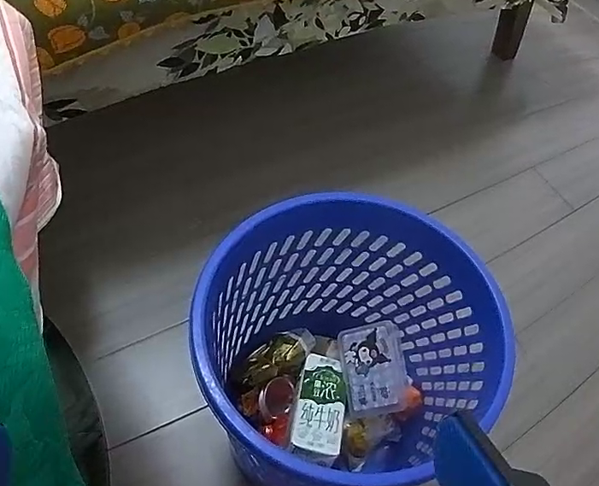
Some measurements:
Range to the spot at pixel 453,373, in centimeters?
roughly 46.4 centimeters
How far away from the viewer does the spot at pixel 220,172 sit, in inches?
roughly 31.7 inches
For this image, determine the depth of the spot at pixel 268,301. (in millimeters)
roughly 526 millimeters
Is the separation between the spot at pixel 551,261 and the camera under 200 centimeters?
yep
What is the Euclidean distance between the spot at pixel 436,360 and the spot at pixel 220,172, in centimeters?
roughly 46.1 centimeters
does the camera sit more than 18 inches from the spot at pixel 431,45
yep
